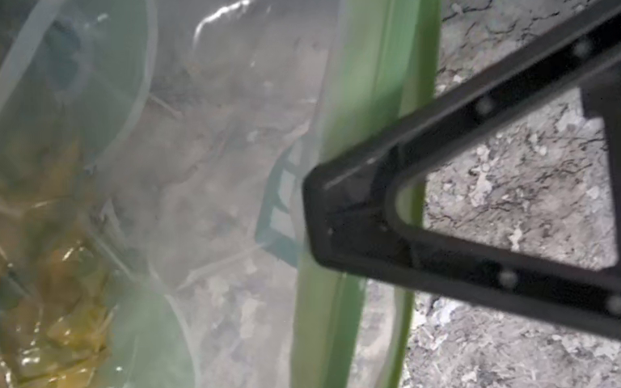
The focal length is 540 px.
What's the range from the camera to point (409, 164)? -> 89 mm
Pick the nearer of point (471, 218) and point (602, 27). -> point (602, 27)
Can you tell if point (433, 385) is more than 200 mm away from the camera? -> yep
Distance, point (471, 218) to point (602, 27)? -> 202 mm
Camera-to-point (574, 353) range? -> 286 mm
Checking: how far is point (471, 364) from my camera right now? -> 274 mm
Any idea how far point (471, 364) is from point (433, 385)? -> 22 mm
Along the viewing direction, how far away is point (561, 145)? -> 293 mm
